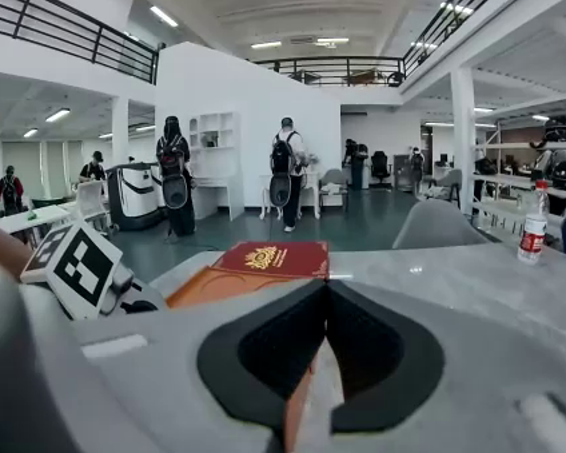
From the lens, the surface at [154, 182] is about 3.44 m away.
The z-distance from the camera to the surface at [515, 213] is 1.37 m.
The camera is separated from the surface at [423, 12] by 2.87 m.
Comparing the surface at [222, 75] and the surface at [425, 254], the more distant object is the surface at [222, 75].
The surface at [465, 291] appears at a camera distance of 0.32 m.
